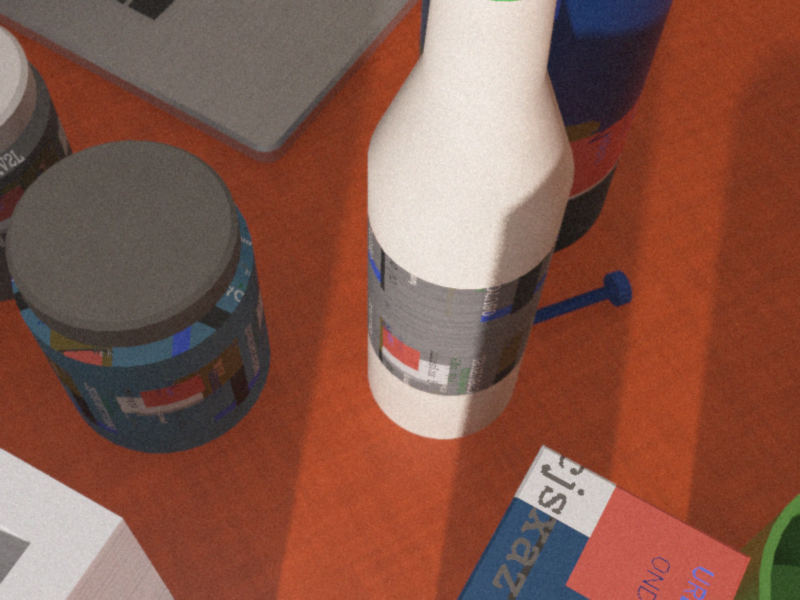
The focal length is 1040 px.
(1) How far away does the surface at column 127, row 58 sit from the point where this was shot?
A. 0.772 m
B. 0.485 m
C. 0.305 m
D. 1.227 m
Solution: B
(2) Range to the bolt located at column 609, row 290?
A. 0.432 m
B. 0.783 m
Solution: A
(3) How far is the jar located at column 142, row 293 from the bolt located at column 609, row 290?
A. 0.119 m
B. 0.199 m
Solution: B
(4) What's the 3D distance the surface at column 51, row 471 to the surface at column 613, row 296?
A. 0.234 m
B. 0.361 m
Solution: A
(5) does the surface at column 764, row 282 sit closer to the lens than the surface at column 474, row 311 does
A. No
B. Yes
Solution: A
